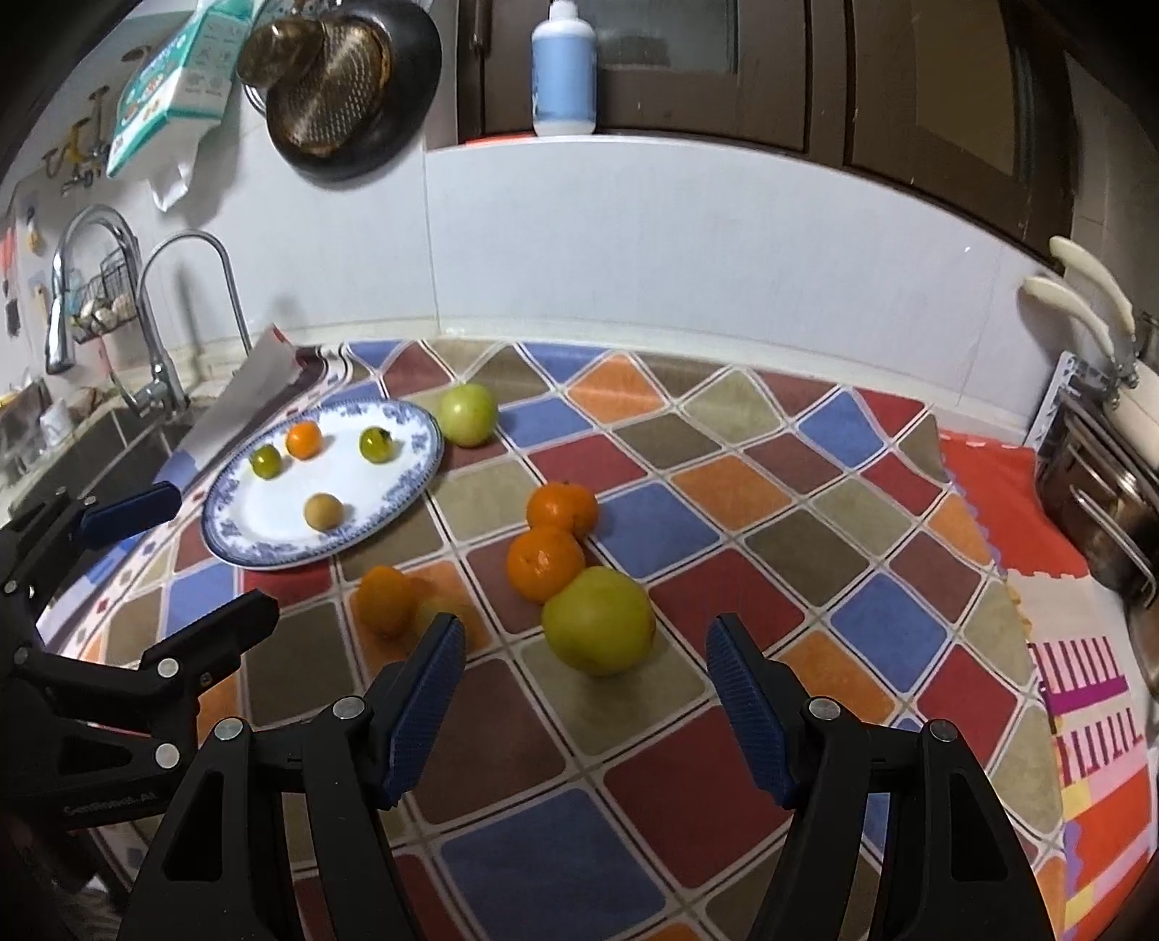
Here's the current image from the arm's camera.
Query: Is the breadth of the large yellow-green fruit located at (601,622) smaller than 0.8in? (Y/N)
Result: N
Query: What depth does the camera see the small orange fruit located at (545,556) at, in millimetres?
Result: Its depth is about 219mm.
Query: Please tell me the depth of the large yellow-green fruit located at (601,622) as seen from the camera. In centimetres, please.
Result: The camera is 18.1cm from the large yellow-green fruit located at (601,622).
